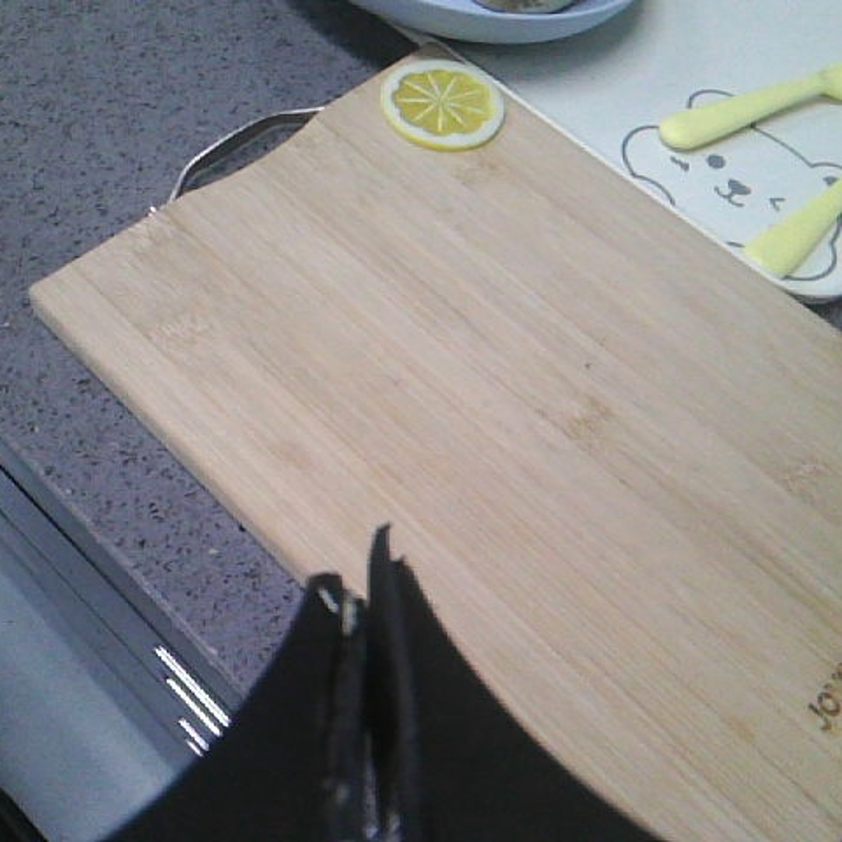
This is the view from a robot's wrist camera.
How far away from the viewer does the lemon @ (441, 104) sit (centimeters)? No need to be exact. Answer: 41 cm
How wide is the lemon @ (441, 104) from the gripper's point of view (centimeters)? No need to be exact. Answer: 6 cm
